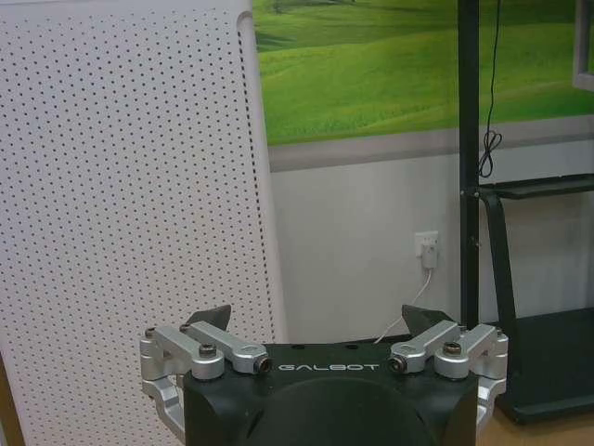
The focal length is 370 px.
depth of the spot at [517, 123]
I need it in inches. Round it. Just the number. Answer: 48
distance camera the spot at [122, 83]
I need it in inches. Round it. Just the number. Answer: 25
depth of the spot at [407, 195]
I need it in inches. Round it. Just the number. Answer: 49
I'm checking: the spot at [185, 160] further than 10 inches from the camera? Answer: Yes
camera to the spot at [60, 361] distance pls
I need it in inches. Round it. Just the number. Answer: 28
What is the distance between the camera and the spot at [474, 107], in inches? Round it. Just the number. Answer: 42
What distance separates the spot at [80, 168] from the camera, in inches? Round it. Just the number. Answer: 25
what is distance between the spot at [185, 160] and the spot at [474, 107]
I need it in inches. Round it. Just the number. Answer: 34
